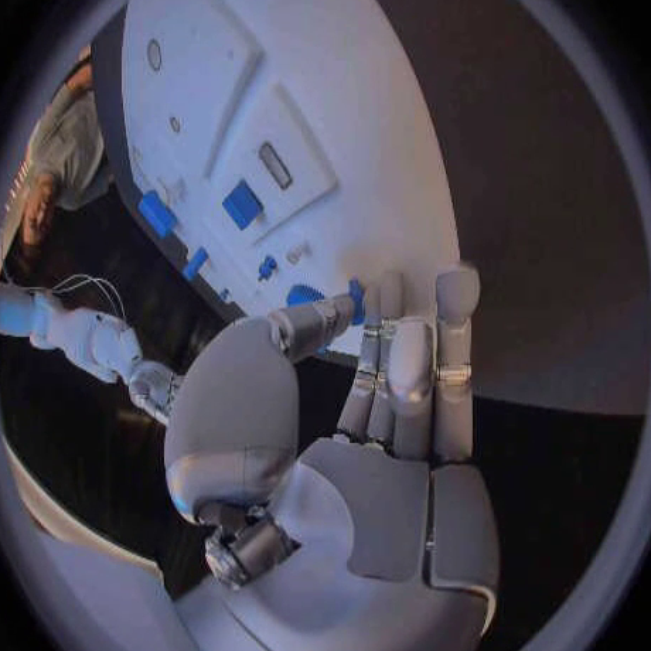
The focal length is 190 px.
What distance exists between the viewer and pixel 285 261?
0.168m

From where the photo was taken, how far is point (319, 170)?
8.4 cm

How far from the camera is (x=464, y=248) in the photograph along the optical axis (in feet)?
0.274

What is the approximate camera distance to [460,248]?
0.085 m

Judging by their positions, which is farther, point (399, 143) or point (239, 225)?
point (239, 225)

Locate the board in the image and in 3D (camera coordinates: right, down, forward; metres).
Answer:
[338, 147], at (0.006, -0.068, 0.077)

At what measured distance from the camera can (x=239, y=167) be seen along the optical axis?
0.339ft

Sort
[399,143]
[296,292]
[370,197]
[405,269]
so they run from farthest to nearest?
[296,292] → [405,269] → [370,197] → [399,143]

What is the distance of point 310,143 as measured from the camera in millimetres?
77

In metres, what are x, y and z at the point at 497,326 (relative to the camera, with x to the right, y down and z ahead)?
(0.122, 0.000, 0.103)

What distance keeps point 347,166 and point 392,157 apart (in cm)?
2.3

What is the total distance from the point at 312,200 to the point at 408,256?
0.061m

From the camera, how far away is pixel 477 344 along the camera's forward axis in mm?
126

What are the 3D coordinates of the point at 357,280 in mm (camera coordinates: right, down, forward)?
(23, -26, 139)

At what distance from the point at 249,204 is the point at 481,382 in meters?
0.239

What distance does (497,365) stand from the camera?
4.98 inches

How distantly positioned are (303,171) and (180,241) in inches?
14.03
